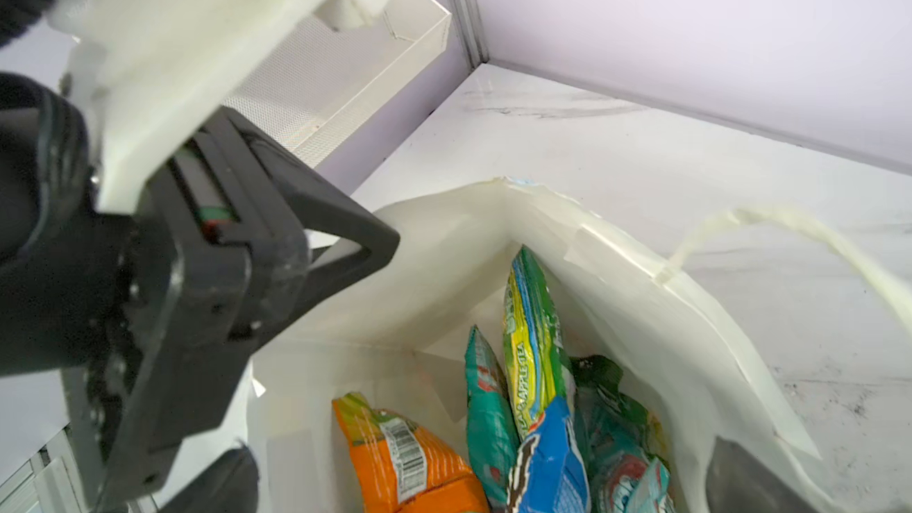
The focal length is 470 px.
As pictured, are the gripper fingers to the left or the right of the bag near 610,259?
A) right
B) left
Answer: B) left
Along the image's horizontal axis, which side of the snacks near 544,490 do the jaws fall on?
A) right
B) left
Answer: B) left
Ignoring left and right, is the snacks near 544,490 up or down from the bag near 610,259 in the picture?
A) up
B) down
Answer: B) down
